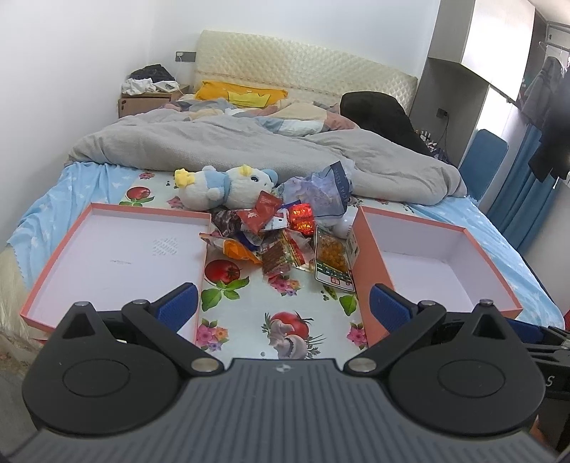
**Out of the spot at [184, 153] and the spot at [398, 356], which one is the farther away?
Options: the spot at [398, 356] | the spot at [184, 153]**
the spot at [184, 153]

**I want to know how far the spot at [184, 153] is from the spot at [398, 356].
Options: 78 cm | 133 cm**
78 cm

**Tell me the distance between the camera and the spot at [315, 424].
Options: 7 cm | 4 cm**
4 cm

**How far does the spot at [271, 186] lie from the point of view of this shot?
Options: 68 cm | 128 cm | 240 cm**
68 cm

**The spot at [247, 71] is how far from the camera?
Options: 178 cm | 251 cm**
178 cm

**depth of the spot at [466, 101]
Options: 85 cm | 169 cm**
169 cm

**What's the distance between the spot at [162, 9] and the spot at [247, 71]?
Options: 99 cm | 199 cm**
99 cm

